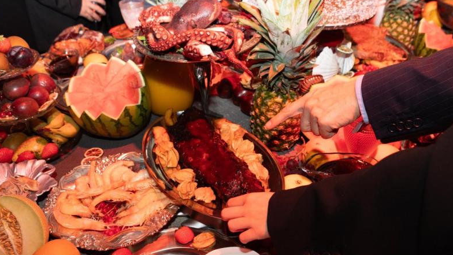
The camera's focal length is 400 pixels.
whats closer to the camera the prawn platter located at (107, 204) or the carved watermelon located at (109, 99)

prawn platter

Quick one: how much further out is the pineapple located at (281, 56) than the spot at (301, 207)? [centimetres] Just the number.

30.6

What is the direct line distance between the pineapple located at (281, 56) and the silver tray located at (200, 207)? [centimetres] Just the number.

36.8

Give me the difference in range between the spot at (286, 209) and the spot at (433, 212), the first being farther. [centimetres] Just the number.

11.0

